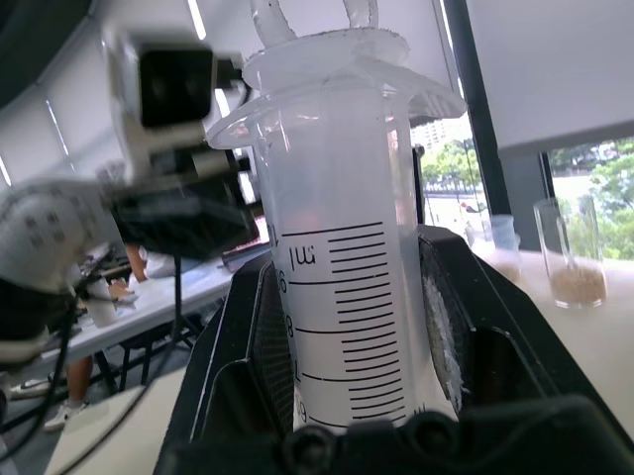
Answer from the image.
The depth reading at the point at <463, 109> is 9.1 centimeters.
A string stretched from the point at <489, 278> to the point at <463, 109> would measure 4.3 centimeters.
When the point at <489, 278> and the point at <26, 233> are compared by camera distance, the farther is the point at <26, 233>.
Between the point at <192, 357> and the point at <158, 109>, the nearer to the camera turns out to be the point at <192, 357>.
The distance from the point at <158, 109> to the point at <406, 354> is 16.8 centimeters.
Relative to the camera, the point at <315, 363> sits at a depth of 8.6 centimeters.
